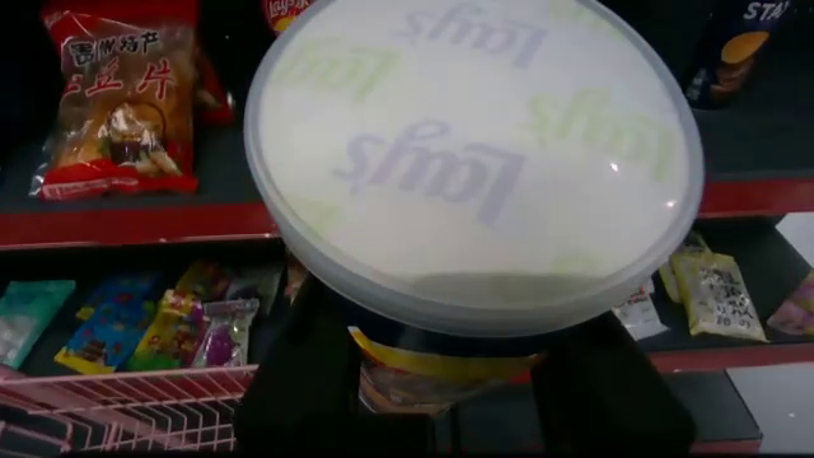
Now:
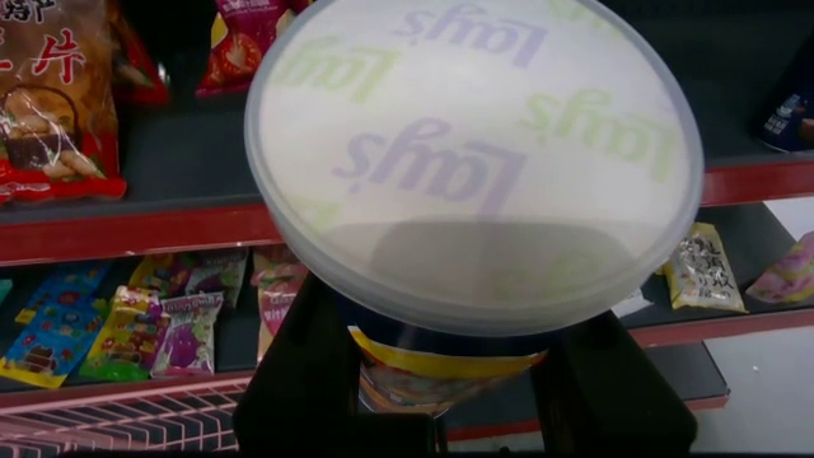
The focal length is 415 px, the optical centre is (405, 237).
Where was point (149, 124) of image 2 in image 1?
[217, 137]
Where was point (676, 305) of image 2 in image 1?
[694, 332]
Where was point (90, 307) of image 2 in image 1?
[141, 307]
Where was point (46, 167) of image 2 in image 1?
[138, 164]
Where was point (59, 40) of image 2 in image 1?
[158, 66]
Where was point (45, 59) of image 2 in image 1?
[146, 80]
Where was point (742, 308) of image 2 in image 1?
[763, 337]
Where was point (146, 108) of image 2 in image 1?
[215, 125]
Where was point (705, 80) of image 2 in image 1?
[703, 110]
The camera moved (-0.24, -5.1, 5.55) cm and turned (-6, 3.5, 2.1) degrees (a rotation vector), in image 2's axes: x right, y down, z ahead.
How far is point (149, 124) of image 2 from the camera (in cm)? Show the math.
Match in image 1: (217, 137)
Lens distortion: small
Without the rotation = (217, 137) rotated by (6, -3.5, -2.1) degrees = (174, 94)
Parallax in y = 94 - 124 = -30 px
Pixels from centre = 94 - 237 = -143 px
Depth = (focal length × move down - pixels from centre × move ahead) / parallax = (415 × (-5.1) - (-143) × 5.55) / (-30) = (-2116.5 - (-793.65)) / (-30) = -1322.85 / (-30) = 44.1 cm
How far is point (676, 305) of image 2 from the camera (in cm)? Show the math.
Match in image 1: (694, 332)
Lens distortion: small
Without the rotation = (694, 332) rotated by (6, -3.5, -2.1) degrees = (656, 275)
Parallax in y = 275 - 305 = -30 px
Pixels from centre = 275 - 237 = 38 px
Depth = (focal length × move down - pixels from centre × move ahead) / parallax = (415 × (-5.1) - 38 × 5.55) / (-30) = (-2116.5 - 210.9) / (-30) = -2327.4 / (-30) = 77.6 cm
